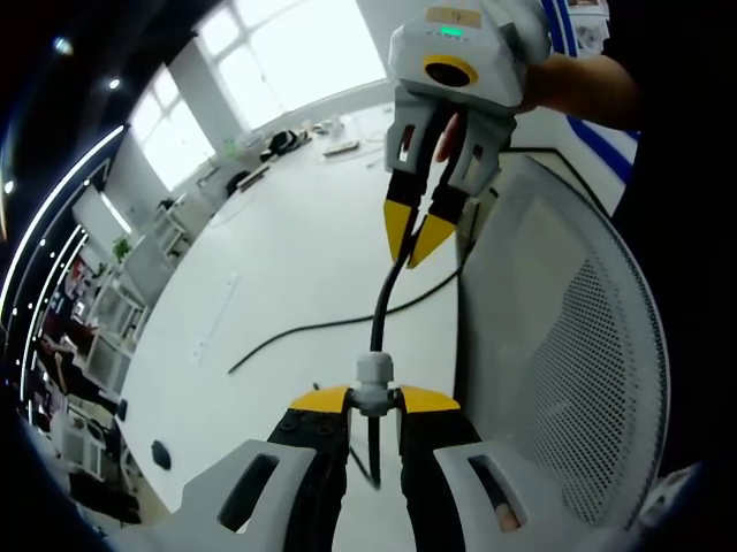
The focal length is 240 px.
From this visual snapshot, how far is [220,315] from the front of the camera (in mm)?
545

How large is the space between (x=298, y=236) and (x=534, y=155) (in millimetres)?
2389

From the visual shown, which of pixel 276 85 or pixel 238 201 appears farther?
pixel 276 85

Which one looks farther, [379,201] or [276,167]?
[276,167]

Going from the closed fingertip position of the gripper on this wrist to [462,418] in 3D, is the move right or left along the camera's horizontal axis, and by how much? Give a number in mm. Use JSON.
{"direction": "right", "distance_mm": 30}

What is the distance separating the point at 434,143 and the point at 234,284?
64.1 cm

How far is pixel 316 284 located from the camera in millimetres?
501

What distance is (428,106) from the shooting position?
12.9 centimetres

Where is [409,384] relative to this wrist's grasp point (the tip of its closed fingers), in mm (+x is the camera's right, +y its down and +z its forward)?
(48, 92, 202)

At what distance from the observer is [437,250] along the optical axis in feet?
1.496

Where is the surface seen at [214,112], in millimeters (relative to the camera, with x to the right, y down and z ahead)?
(-1729, -1812, 1780)

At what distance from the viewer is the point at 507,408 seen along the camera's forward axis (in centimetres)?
20.6

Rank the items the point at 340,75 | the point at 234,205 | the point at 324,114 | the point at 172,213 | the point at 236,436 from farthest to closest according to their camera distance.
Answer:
the point at 172,213 → the point at 324,114 → the point at 340,75 → the point at 234,205 → the point at 236,436

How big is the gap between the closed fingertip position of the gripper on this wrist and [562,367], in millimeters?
163

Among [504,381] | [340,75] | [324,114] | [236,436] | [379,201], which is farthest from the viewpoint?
[324,114]

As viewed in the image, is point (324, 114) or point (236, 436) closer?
point (236, 436)

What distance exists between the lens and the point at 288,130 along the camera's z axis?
1220 millimetres

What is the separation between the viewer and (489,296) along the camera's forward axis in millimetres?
306

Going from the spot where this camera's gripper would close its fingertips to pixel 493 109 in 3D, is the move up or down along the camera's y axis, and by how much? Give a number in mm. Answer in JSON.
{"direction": "up", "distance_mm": 157}

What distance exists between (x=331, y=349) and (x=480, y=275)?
0.873 ft

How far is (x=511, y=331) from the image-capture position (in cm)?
24.7

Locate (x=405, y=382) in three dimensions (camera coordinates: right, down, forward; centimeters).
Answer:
(4.7, 14.9, 32.2)

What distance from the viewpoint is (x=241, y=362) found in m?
0.431

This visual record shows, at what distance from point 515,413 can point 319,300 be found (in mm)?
387

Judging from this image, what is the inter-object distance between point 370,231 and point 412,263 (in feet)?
1.279

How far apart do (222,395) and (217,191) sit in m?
1.379

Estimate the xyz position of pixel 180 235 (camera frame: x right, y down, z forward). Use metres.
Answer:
(-2.436, -0.537, 2.346)
